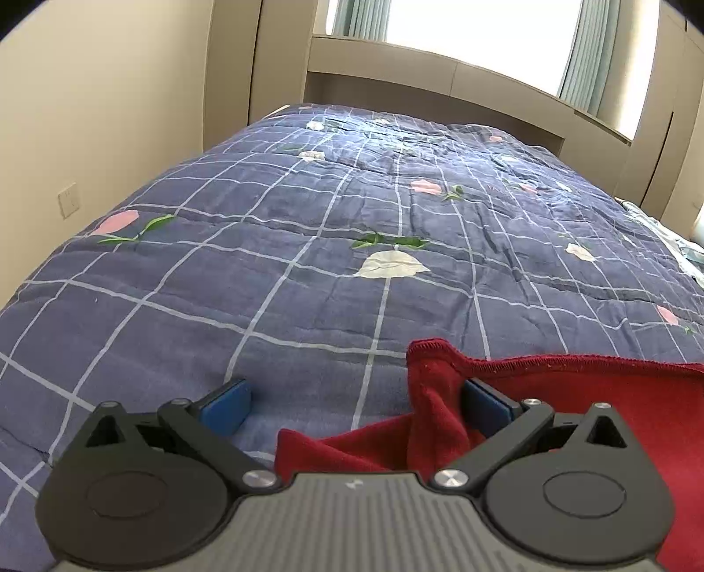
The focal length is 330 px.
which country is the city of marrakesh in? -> morocco
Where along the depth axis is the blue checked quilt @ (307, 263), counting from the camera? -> 0.222 meters
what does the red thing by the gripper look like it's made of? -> it looks like soft fabric with a stitched edge.
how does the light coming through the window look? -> very bright, blown out to white
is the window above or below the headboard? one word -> above
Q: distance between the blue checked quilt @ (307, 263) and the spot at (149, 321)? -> 0.112 meters
